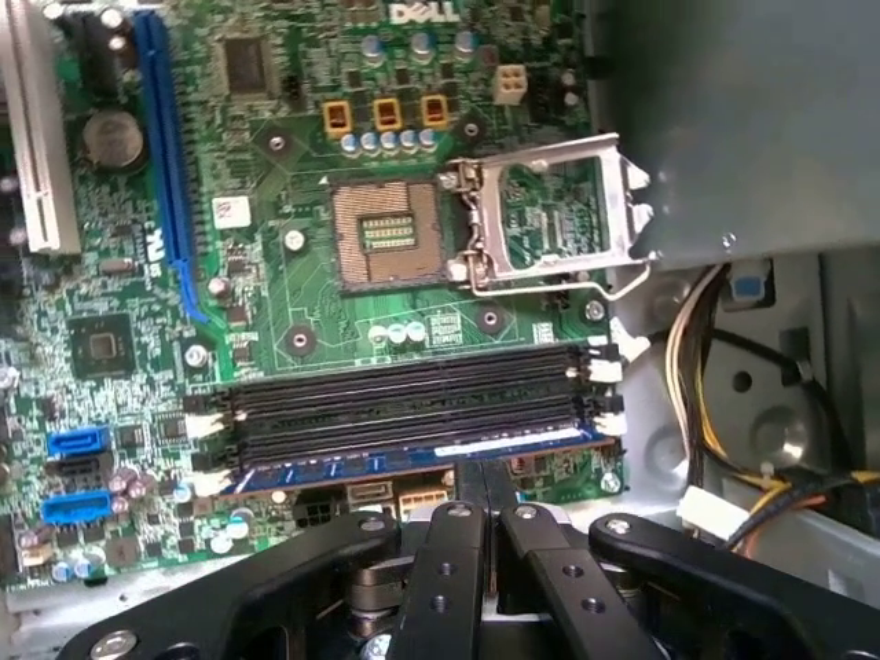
To fit around the open CPU socket at (385, 234), the fingers should spread 39 mm.
Seen from the camera, the ram at (413, 464) lies at a depth of 192 mm.
distance from the open CPU socket at (385, 234) to the ram at (413, 464) is roughly 87 mm
